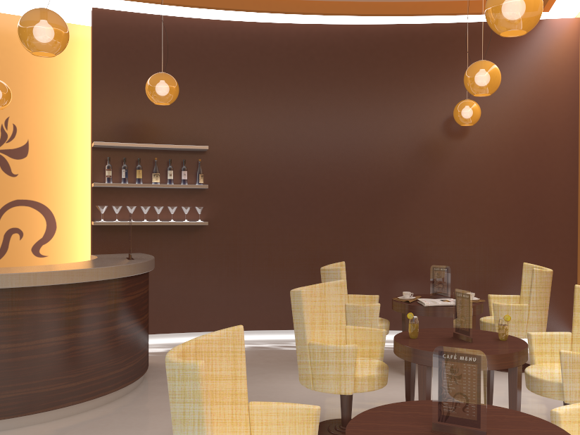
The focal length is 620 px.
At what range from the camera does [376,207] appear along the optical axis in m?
7.53

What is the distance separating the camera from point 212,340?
272 centimetres

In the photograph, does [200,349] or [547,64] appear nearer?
[200,349]

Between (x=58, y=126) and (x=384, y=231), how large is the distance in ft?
13.5

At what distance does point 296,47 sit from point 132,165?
2401 millimetres

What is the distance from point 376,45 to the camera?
24.6 feet

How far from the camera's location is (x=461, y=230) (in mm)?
7411

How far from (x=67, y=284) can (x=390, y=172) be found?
418 centimetres

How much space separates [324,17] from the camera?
7.54 metres

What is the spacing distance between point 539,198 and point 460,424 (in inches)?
216

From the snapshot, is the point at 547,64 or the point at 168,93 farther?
the point at 547,64

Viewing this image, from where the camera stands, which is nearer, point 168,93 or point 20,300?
point 20,300

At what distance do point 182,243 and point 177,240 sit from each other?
0.07 metres

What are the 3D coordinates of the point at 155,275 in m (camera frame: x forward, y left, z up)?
(7.28, 1.56, -0.67)

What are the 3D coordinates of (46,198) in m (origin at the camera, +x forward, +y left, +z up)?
(7.52, 2.91, 0.22)

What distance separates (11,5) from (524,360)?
21.8 ft

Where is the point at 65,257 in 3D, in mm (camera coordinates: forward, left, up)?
(7639, 2724, -491)

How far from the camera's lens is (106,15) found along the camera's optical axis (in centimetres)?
708

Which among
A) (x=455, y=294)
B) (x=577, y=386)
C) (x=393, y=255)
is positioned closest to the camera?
(x=577, y=386)

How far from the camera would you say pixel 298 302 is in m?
4.14

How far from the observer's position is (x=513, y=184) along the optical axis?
7.30m

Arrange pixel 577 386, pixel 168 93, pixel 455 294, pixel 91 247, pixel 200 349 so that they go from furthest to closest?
pixel 91 247
pixel 168 93
pixel 455 294
pixel 577 386
pixel 200 349

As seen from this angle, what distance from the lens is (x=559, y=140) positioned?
7200 millimetres
